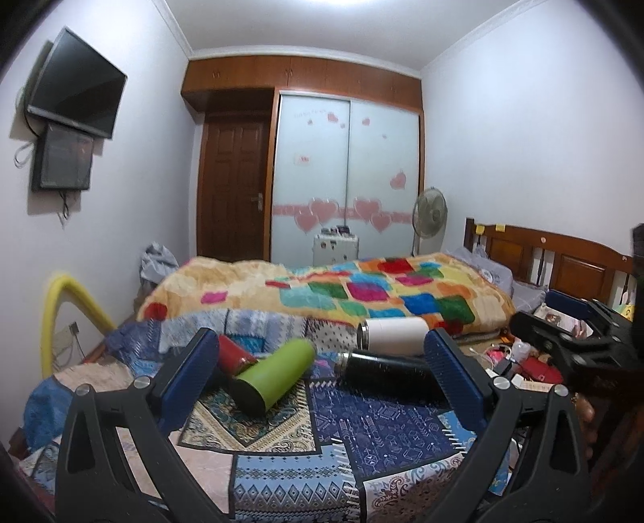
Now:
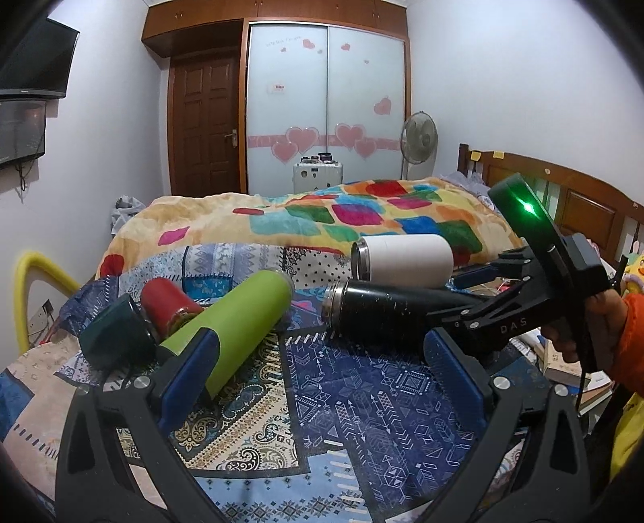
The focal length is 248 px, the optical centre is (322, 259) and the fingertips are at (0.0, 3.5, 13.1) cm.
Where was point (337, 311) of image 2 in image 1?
[344, 368]
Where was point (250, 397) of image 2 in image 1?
[287, 414]
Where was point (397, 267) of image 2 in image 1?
[387, 342]
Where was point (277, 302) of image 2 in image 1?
[306, 360]
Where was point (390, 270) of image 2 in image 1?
[383, 344]
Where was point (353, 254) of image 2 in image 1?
[358, 331]
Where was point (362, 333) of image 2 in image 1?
[360, 383]
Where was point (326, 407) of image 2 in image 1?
[333, 421]
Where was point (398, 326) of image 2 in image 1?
[382, 379]
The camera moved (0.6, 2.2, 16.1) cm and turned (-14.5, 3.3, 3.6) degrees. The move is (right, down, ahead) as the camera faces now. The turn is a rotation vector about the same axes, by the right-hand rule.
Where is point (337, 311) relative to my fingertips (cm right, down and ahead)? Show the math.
Same point in image 1: (344, 368)
Lens distortion: too large to triangulate
Depth by eye ≈ 24.7 cm
Right of the camera = (x − centre x) × depth / focal length = (337 − 322) × 24.7 / 248 = 1.5 cm
Down from the camera = (y − centre y) × depth / focal length = (311 − 259) × 24.7 / 248 = 5.2 cm
From the fingertips = (right, down, depth) − fingertips = (1.5, 5.2, 24.7) − (0.0, 3.5, 13.1) = (1.5, 1.7, 11.6) cm
Would the fingertips close on that exact spot? no
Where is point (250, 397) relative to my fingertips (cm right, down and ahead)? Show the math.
Same point in image 1: (287, 414)
Lens distortion: too large to triangulate
Depth by eye ≈ 19.2 cm
Right of the camera ≈ -6.5 cm
Down from the camera ≈ 12.4 cm
From the fingertips = (right, down, depth) − fingertips = (-6.5, 12.4, 19.2) − (0.0, 3.5, 13.1) = (-6.5, 8.9, 6.1) cm
Would the fingertips close on that exact spot? no
